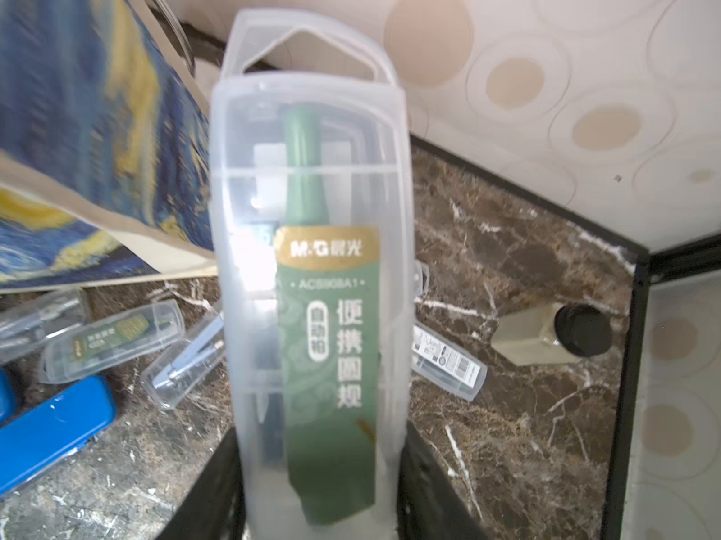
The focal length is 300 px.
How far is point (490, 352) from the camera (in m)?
0.35
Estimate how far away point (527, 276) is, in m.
0.38
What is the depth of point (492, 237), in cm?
39.5
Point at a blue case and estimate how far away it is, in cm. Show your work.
Pixel: (15, 452)
Edges: (1, 429), (30, 477)
Span in pixels = √((30 − 1)² + (477 − 429)²) = 56 px
Actual span ≈ 5.0 cm
Depth = focal length × actual span / span in pixels = 300 × 5.0 / 56 = 26.8 cm
